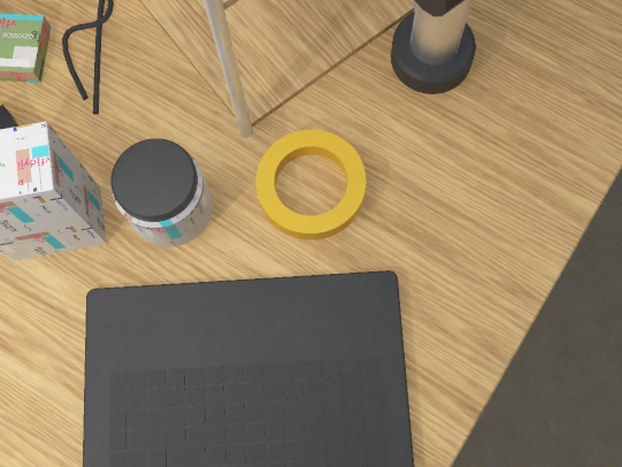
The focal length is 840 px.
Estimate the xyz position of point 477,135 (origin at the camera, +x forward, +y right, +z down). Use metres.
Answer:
(0.894, 0.179, -0.106)

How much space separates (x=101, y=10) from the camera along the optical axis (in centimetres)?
94.3

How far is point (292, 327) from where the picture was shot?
83.0 centimetres

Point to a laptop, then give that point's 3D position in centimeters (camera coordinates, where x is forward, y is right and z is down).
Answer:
(248, 399), at (81.0, -6.0, 16.1)

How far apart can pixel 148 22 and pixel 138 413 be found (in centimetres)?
43.4

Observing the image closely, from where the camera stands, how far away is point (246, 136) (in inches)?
35.31

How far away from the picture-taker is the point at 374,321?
2.721 feet

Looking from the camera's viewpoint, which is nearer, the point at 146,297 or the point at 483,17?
the point at 146,297

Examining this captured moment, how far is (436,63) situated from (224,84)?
228mm

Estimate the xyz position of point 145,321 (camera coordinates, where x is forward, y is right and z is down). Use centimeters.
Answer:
(83.6, -16.5, 8.8)

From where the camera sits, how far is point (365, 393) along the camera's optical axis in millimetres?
809

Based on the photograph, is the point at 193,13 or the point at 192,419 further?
the point at 193,13

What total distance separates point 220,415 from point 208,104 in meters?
0.34

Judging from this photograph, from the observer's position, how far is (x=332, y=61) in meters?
0.91

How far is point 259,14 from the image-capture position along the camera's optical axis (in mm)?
931

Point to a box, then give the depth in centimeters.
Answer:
(2, 47), 91.0 centimeters

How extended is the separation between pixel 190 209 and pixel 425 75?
11.32 inches

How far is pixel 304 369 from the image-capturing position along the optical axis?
2.683ft
